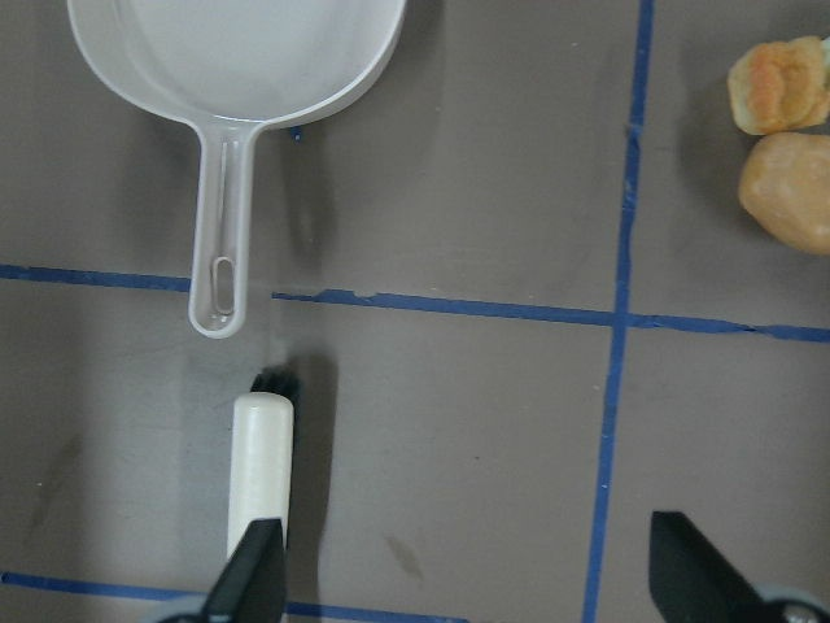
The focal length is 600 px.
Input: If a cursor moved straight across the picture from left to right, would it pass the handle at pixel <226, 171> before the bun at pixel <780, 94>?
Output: yes
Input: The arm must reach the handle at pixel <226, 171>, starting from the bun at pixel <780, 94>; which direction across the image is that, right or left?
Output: left
